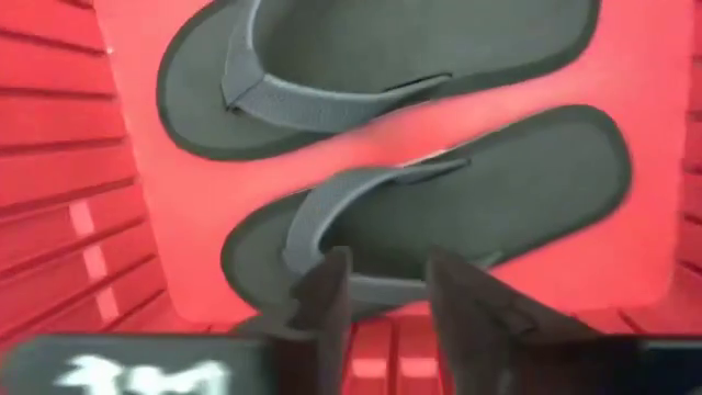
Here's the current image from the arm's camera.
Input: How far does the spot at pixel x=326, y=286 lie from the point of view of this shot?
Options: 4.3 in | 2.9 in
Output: 2.9 in
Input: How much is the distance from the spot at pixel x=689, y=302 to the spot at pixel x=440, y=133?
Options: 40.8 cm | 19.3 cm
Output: 19.3 cm
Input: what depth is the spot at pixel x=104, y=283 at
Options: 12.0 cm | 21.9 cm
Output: 21.9 cm
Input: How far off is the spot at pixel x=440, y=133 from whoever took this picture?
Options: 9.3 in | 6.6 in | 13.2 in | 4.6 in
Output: 9.3 in
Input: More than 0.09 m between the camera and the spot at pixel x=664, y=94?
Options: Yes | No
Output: Yes
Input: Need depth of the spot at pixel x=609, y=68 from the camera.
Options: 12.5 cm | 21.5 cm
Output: 21.5 cm
